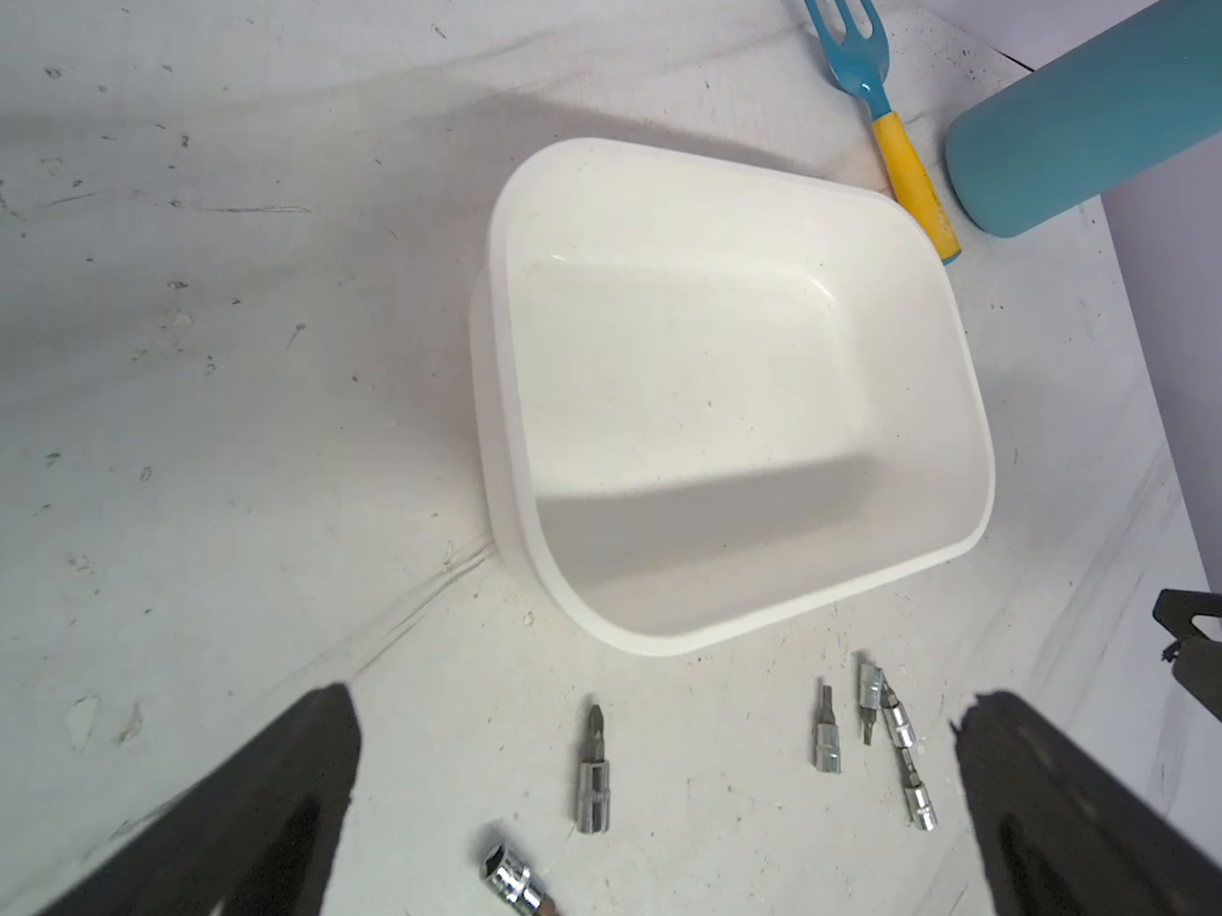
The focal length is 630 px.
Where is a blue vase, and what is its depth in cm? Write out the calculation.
Location: (1217, 51)
Opposite edges: (1121, 22), (1188, 146)
Size in the image = √((1188 − 1121)² + (146 − 22)²) = 141 px
Real size ≈ 8.3 cm
Depth = focal length × real size / size in the image = 630 × 8.3 / 141 = 37.1 cm
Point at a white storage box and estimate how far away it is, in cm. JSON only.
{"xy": [735, 429], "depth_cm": 30.9}
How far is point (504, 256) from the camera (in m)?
0.19
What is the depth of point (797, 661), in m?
0.30
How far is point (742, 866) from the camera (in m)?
0.26
